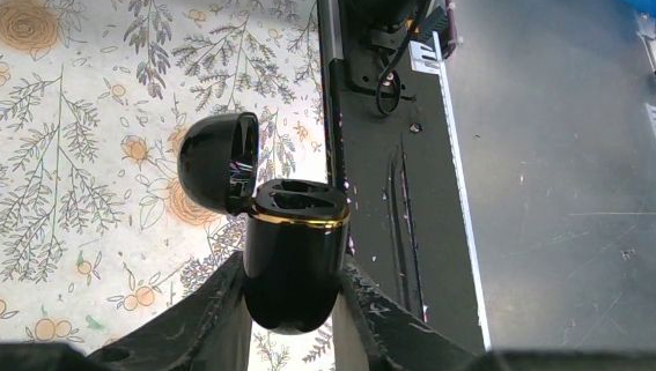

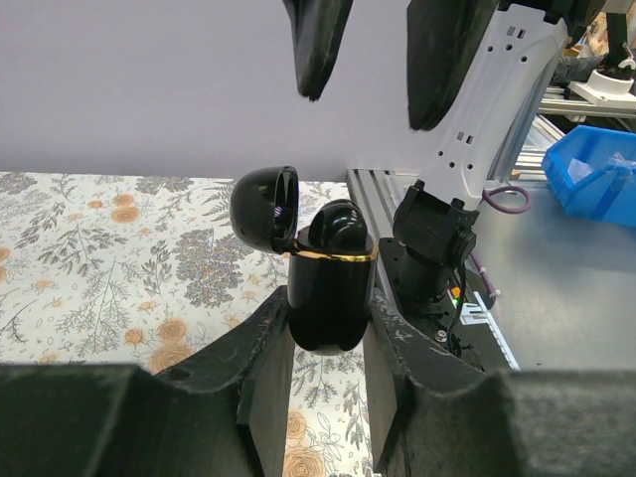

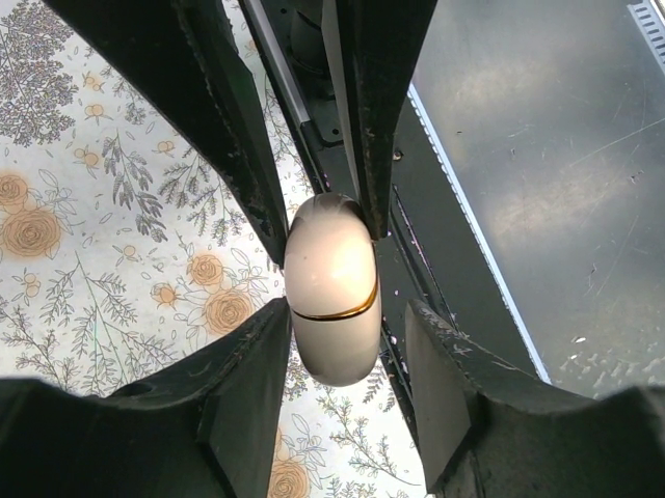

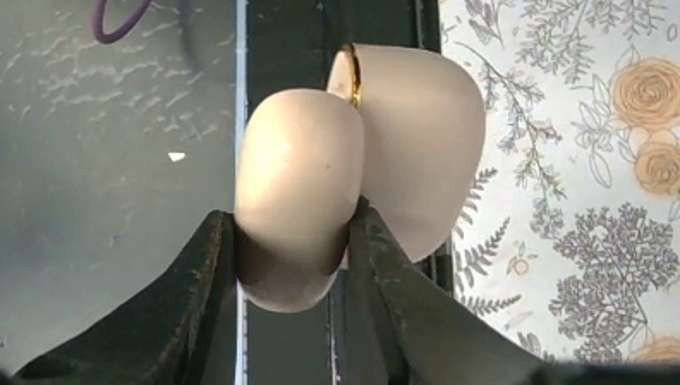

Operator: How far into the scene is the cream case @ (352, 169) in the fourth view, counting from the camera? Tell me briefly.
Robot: Depth: 0.131 meters.
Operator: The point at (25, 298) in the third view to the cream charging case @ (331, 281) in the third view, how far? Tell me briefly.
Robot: Approximately 0.353 meters.
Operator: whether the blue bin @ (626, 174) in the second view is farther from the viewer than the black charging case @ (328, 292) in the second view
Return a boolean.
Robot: true
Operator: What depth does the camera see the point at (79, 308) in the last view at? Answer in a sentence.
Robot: It's about 0.539 meters away.
